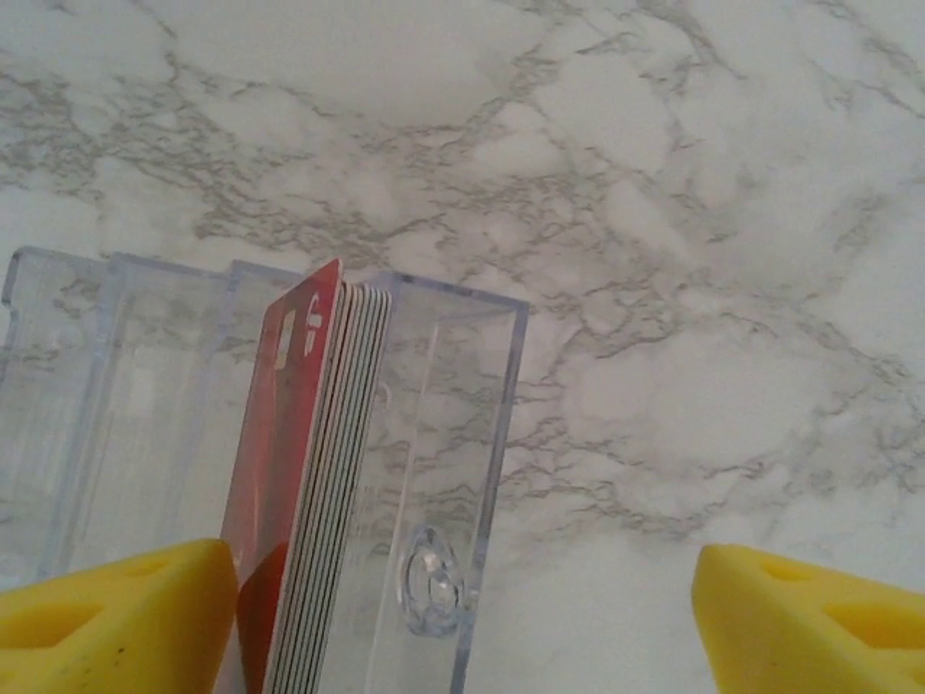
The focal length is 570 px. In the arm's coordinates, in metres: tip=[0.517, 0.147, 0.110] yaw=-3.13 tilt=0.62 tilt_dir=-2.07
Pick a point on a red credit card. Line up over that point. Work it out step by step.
Red credit card: pixel (278, 430)
Spot straight below the gripper: (369, 493)
Gap right in the image ≈ -0.030 m
Gap up in the image ≈ 0.022 m
Image right, in the arm's axes = (cos(yaw), sin(yaw)) = (cos(-3.13), sin(-3.13)) = (-1.000, -0.012)
Image up, in the arm's axes = (-sin(yaw), cos(yaw)) = (0.012, -1.000)
Move = gap right · image right + gap up · image up = -0.030 · (-1.000, -0.012) + 0.022 · (0.012, -1.000) = (0.030, -0.022) m
Goal = tip + move = (0.517, 0.147) + (0.030, -0.022) = (0.547, 0.125) m
Length of the move = √(0.030² + (-0.022)²) = 0.037 m
Already lined up (within 0.02 m)? 0.037 ≥ 0.02, so no
